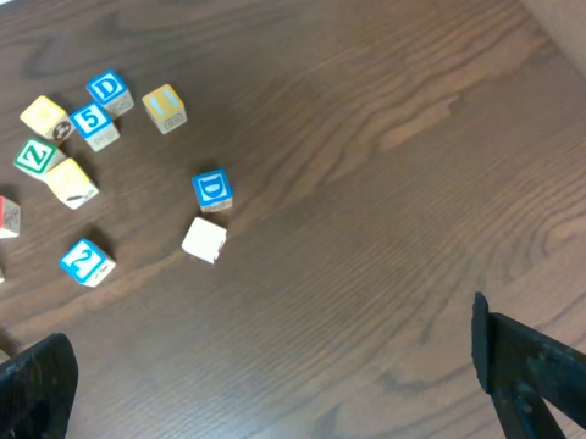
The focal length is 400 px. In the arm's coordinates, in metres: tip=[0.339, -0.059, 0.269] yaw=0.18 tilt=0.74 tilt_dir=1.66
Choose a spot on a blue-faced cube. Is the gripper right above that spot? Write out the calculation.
Blue-faced cube: at (87, 264)
Spot straight below the gripper: (242, 349)
Gap right in the picture ~ -0.137 m
Gap up in the picture ~ 0.071 m
Picture right, in the arm's axes = (cos(yaw), sin(yaw)) = (cos(0.18), sin(0.18)) = (0.984, 0.179)
Picture up, in the arm's axes = (-sin(yaw), cos(yaw)) = (-0.179, 0.984)
Move = gap right * picture right + gap up * picture up = -0.137 * (0.984, 0.179) + 0.071 * (-0.179, 0.984) = (-0.148, 0.045) m
Target = tip + move = (0.339, -0.059) + (-0.148, 0.045) = (0.191, -0.014) m
Length of the move = sqrt((-0.148)**2 + 0.045**2) = 0.155 m
Lined up (within 0.02 m)? 0.155 >= 0.02, so no
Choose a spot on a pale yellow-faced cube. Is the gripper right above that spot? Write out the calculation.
Pale yellow-faced cube: at (165, 109)
Spot straight below the gripper: (242, 349)
Gap right in the picture ~ -0.082 m
Gap up in the picture ~ 0.225 m
Picture right, in the arm's axes = (cos(yaw), sin(yaw)) = (cos(0.18), sin(0.18)) = (0.984, 0.179)
Picture up, in the arm's axes = (-sin(yaw), cos(yaw)) = (-0.179, 0.984)
Move = gap right * picture right + gap up * picture up = -0.082 * (0.984, 0.179) + 0.225 * (-0.179, 0.984) = (-0.121, 0.207) m
Target = tip + move = (0.339, -0.059) + (-0.121, 0.207) = (0.218, 0.148) m
Length of the move = sqrt((-0.121)**2 + 0.207**2) = 0.240 m
Lined up (within 0.02 m)? 0.240 >= 0.02, so no
